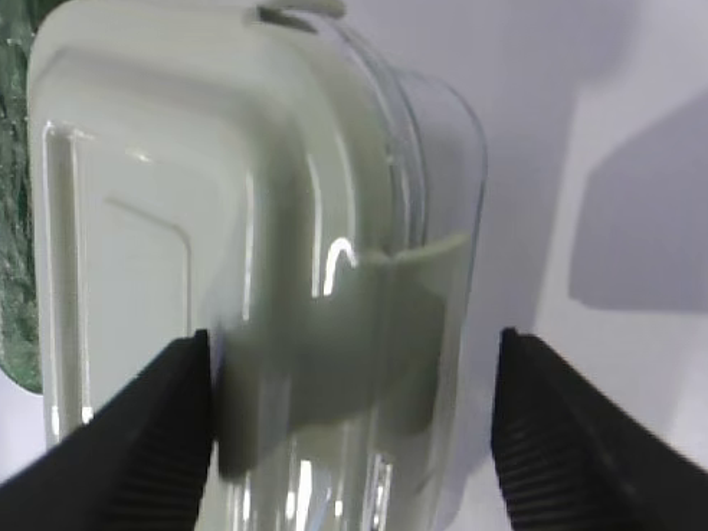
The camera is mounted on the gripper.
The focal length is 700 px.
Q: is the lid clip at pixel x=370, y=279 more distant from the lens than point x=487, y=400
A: No
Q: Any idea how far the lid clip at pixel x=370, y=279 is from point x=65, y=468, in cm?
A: 4.4
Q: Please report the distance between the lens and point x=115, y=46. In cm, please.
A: 12.3
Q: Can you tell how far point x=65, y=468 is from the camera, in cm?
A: 8.1
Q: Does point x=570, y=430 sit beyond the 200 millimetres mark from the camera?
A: No
